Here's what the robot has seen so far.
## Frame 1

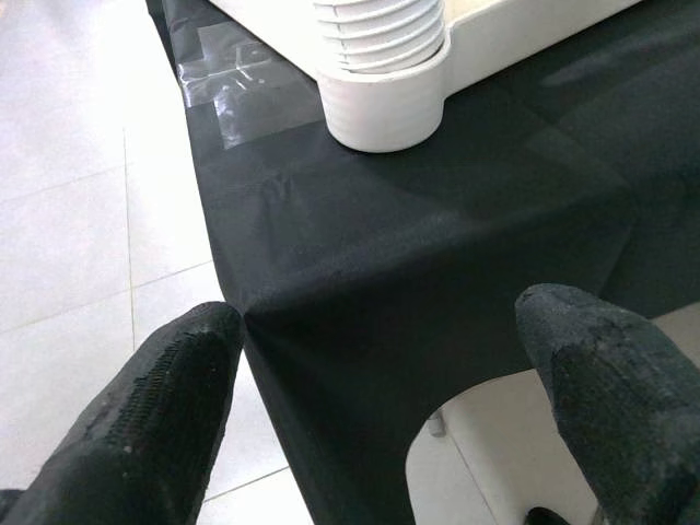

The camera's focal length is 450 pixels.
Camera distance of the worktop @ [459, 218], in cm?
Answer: 19.3 centimeters
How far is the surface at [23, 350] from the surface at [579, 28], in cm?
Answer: 125.6 centimeters
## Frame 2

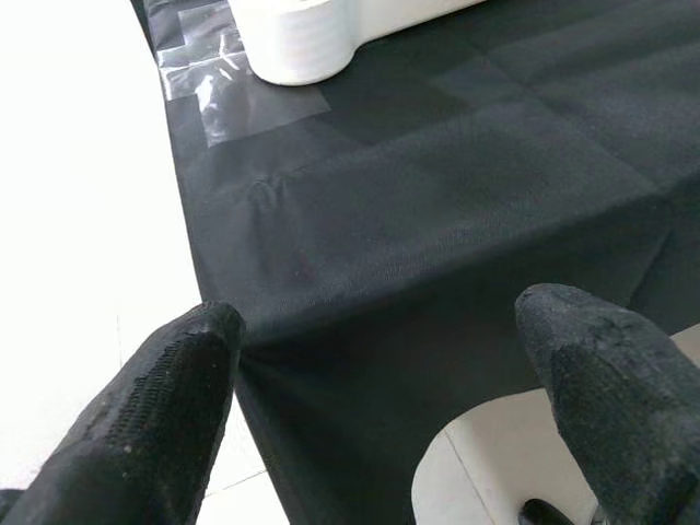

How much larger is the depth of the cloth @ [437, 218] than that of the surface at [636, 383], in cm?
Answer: 11.4 centimeters
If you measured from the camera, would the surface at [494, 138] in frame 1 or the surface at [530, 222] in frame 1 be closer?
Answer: the surface at [530, 222] in frame 1
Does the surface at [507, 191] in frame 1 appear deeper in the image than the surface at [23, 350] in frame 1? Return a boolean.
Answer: false
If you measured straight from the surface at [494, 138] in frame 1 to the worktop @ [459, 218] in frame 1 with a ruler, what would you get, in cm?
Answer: 5.7 centimeters
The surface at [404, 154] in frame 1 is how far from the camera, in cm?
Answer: 22.1 centimeters
